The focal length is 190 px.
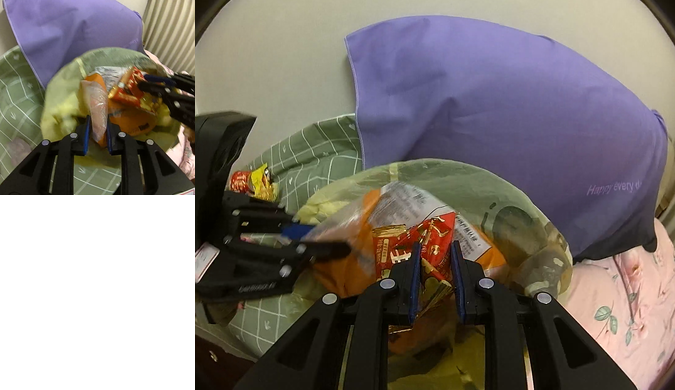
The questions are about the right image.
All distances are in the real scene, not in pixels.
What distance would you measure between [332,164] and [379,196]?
20.3 cm

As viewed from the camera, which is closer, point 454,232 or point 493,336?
point 493,336

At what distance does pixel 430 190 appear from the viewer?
0.578 feet

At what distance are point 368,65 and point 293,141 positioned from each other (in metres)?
0.208

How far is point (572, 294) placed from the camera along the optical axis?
1.075 ft

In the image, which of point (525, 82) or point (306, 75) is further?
point (306, 75)

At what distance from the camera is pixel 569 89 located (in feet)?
0.691

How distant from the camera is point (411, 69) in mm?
218

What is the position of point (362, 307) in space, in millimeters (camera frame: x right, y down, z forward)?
(-28, 42, 59)

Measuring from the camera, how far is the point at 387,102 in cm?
24.0

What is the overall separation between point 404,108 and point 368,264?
0.197 meters

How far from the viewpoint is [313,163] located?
0.322 metres

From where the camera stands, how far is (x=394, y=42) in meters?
0.212

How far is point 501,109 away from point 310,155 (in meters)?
0.351

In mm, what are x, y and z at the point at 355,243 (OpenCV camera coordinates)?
(-68, 41, 149)

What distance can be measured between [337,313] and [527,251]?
0.118 m

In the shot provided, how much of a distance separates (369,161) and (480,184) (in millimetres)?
181

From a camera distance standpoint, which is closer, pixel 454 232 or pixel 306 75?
pixel 454 232

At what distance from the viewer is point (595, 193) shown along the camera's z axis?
0.323 meters

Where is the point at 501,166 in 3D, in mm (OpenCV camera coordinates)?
(95, -41, 256)

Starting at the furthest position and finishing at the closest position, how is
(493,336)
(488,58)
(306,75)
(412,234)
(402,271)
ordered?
1. (306,75)
2. (488,58)
3. (412,234)
4. (402,271)
5. (493,336)

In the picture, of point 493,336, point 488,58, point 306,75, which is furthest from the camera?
point 306,75

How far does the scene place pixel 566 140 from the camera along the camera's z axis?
245 millimetres
